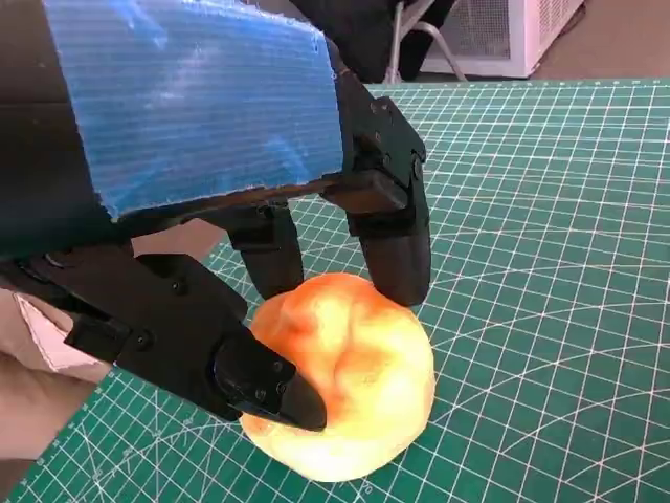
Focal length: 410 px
Query: How far off is the surface at column 17, row 406 from whoever took this picture in millimetres? No need to be exact. Reply in plain English.
Result: That's 563 mm.
Query: What's nearer the camera in this picture, the surface at column 470, row 51 or the surface at column 531, row 305? Reply in plain English.
Result: The nearer one is the surface at column 531, row 305.
Query: is the surface at column 584, row 374 further away than 270 mm from cam
Reply YES or NO.
Result: NO.
Query: The surface at column 93, row 414 or the surface at column 479, row 440, which one's closer? Reply in plain English.
Result: The surface at column 479, row 440, by the look of it.
